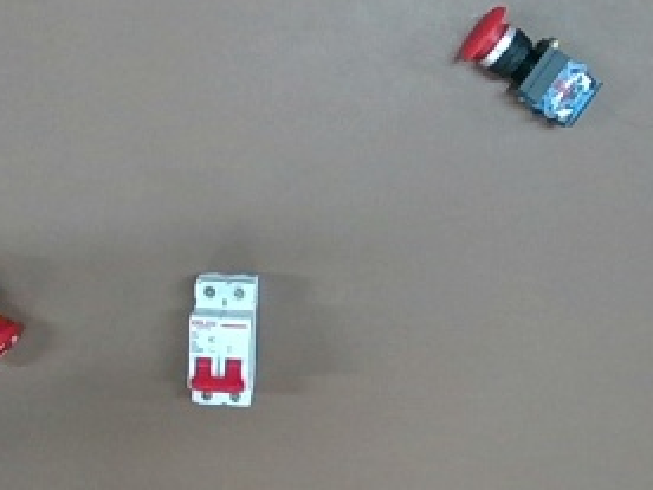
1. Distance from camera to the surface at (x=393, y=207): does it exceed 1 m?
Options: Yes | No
No
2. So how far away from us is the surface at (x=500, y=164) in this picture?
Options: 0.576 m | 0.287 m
0.576 m
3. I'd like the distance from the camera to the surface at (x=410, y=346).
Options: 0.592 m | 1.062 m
0.592 m
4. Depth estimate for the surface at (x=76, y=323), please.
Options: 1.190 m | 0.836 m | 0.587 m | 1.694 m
0.587 m
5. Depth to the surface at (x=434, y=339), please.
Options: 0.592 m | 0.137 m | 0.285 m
0.592 m
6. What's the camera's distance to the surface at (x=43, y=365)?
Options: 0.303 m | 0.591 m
0.591 m
